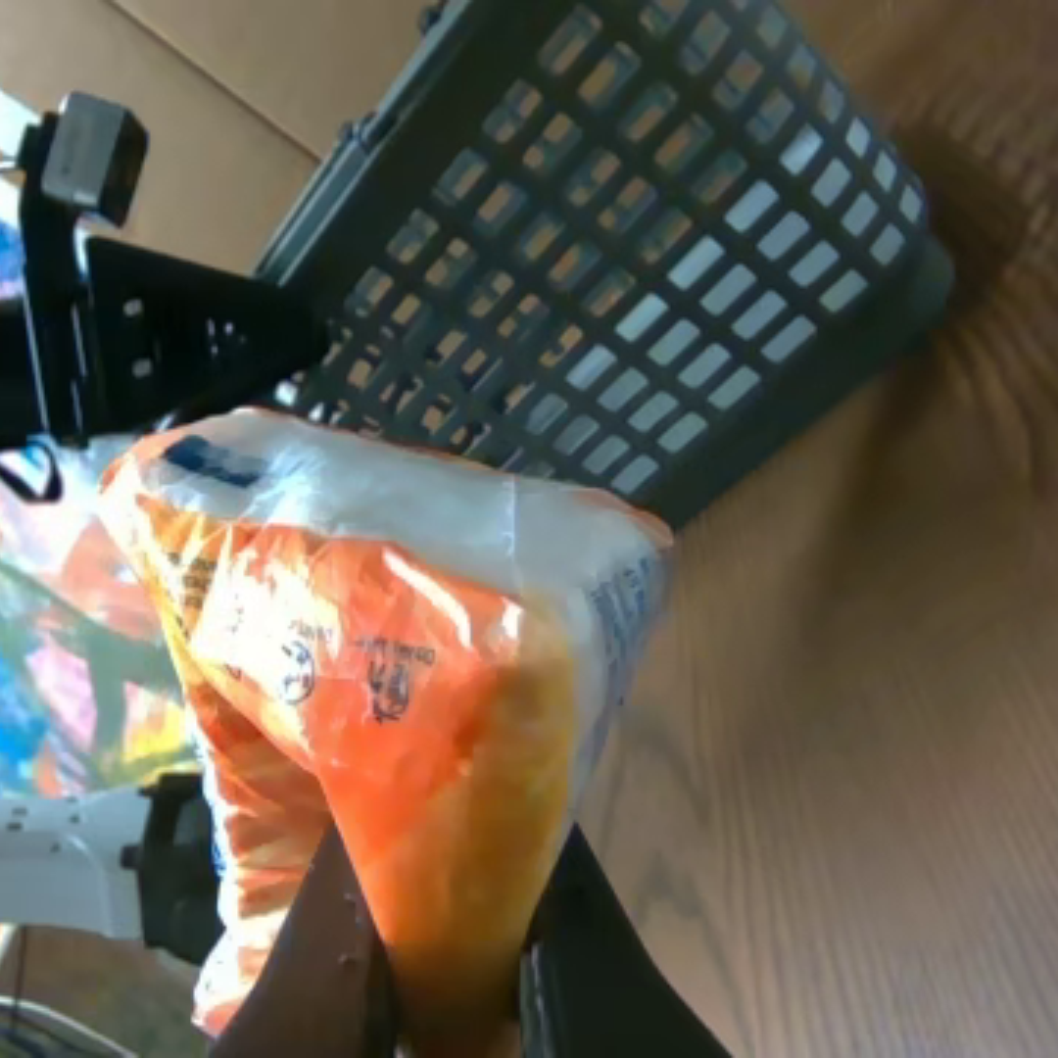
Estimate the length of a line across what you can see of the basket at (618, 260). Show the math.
True size ≈ 30.4 cm
Edges: (336, 151), (929, 323)
Apparent size = √((929 − 336)² + (323 − 151)²) = 617 px
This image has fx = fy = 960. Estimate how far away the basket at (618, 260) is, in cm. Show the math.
Distance = focal length × true size ÷ apparent size = 960 × 30.4 ÷ 617 = 47.3 cm
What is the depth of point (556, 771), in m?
0.070
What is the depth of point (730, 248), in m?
0.446
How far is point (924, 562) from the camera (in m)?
0.398
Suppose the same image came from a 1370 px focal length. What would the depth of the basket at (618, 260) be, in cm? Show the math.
Distance = focal length × true size ÷ apparent size = 1370 × 30.4 ÷ 617 = 67.5 cm
